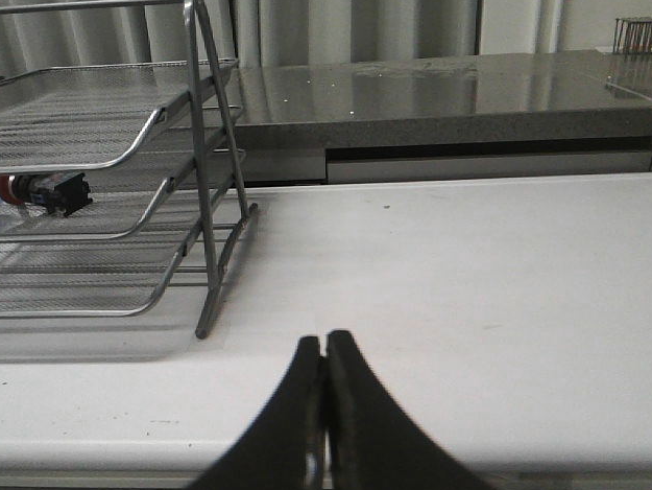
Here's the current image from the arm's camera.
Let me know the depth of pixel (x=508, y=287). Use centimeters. 48.8 cm.
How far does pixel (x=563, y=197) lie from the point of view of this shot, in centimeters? 66.7 cm.
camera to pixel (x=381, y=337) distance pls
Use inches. 16.9 in.
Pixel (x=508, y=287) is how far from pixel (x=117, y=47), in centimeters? 141.1 cm.
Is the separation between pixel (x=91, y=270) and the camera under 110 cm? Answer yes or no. Yes.
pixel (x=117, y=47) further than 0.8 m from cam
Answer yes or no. Yes.
